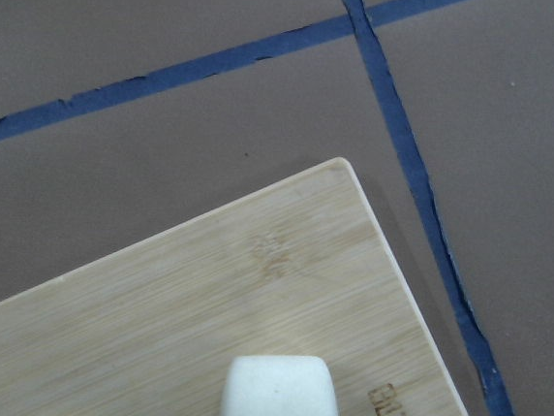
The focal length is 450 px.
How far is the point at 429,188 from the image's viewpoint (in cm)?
19.2

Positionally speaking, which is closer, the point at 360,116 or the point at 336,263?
the point at 336,263

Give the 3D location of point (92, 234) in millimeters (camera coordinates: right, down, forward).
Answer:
(-77, 11, 188)

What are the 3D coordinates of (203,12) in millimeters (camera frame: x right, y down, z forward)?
(-33, -87, 202)

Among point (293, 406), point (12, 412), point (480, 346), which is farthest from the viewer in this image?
point (480, 346)

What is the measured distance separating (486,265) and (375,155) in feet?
0.214

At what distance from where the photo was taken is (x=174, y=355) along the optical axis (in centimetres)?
16.7

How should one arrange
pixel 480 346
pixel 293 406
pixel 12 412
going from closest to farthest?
pixel 293 406
pixel 12 412
pixel 480 346

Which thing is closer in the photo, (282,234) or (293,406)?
(293,406)

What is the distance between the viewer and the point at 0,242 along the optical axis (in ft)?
0.610

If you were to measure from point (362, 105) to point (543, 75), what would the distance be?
0.082 metres

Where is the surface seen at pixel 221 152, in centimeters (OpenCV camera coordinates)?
(-2.4, -2.4, 19.4)

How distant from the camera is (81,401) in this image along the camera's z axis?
0.164 metres

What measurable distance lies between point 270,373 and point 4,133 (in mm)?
152

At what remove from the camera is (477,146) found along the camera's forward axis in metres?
0.196

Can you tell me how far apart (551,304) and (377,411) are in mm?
88

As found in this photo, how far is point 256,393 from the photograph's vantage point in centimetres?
13.4

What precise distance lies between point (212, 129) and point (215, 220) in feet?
0.144

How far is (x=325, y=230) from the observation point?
17.4 cm

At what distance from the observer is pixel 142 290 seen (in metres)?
0.170

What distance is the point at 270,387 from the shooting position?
135 mm

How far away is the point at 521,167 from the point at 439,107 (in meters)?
0.044

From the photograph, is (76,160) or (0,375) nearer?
(0,375)
